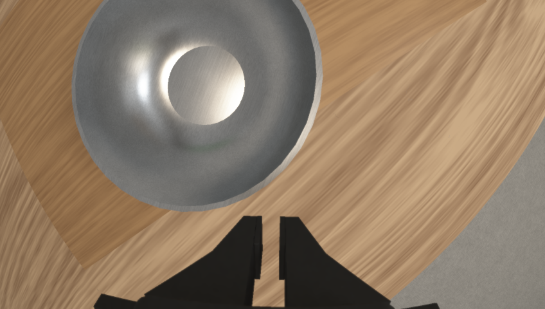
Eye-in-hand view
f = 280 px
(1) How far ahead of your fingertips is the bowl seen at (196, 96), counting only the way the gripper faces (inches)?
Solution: Approx. 3.6 in.
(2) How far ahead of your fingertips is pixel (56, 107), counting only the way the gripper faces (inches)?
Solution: Approx. 3.7 in.
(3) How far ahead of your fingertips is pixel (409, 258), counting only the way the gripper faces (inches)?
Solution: Approx. 3.0 in.
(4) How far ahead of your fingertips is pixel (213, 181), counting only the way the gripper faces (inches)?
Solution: Approx. 2.2 in.
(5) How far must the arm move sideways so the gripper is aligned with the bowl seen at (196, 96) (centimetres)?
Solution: 5.2 cm left.
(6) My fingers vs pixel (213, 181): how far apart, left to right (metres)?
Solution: 0.035 m left.
